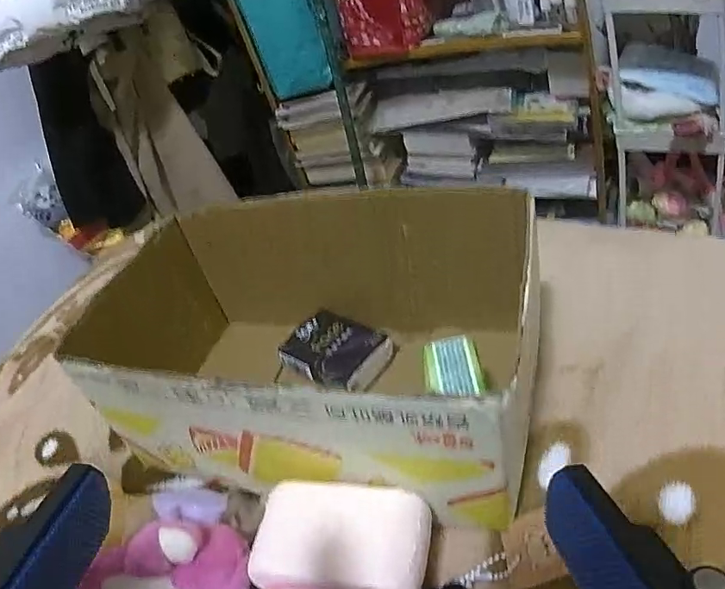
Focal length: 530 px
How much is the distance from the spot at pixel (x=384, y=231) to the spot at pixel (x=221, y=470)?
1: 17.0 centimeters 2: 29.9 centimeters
1
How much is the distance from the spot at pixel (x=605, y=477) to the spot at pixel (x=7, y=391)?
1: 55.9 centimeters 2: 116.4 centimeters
1
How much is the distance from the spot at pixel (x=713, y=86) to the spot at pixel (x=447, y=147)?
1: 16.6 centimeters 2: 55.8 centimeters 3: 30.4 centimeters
2
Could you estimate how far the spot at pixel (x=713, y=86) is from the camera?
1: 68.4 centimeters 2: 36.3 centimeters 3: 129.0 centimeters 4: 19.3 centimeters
1
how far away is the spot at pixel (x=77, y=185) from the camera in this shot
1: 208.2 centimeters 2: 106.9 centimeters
2
